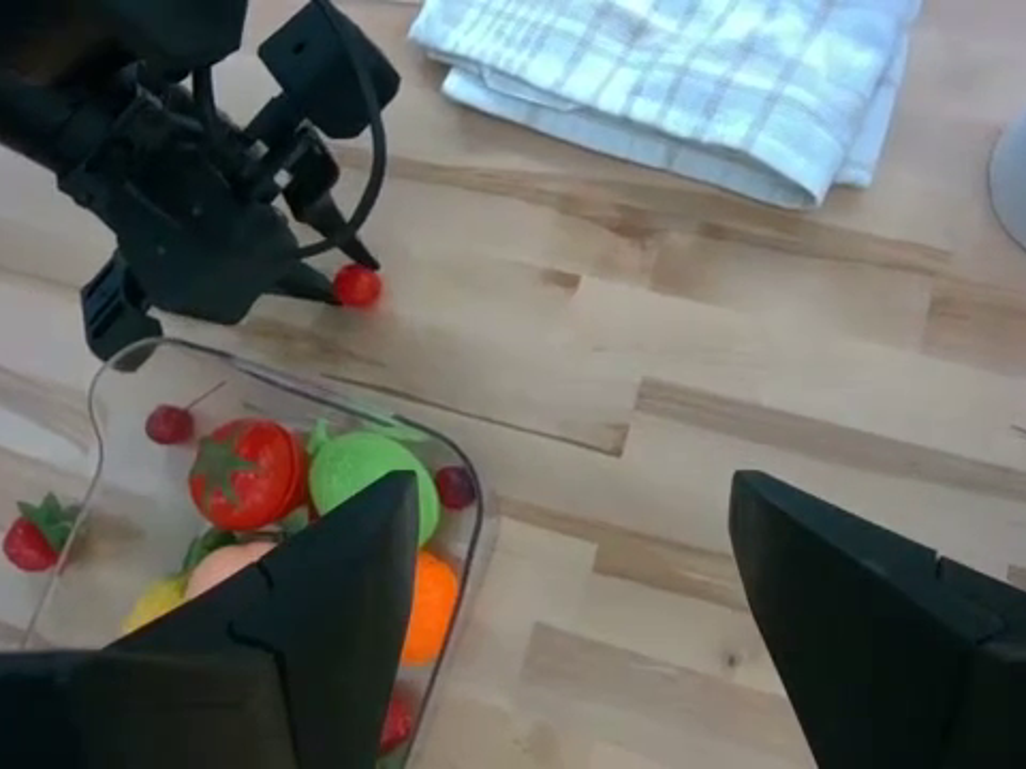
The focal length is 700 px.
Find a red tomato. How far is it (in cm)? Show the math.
Location: (242, 477)
Edges: (229, 528), (265, 419)
Size in the image = √((265 - 229)² + (528 - 419)²) = 115 px
Real size ≈ 5.3 cm
Distance = focal length · real size / size in the image = 700 · 5.3 / 115 = 32.3 cm
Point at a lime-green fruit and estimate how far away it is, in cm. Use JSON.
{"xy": [355, 458], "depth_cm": 32.0}
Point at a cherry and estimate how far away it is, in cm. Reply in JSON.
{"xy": [355, 278], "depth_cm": 36.9}
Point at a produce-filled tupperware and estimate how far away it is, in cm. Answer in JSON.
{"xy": [137, 530], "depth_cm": 37.5}
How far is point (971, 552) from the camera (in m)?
0.32
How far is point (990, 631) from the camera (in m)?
0.06
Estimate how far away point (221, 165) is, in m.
0.26
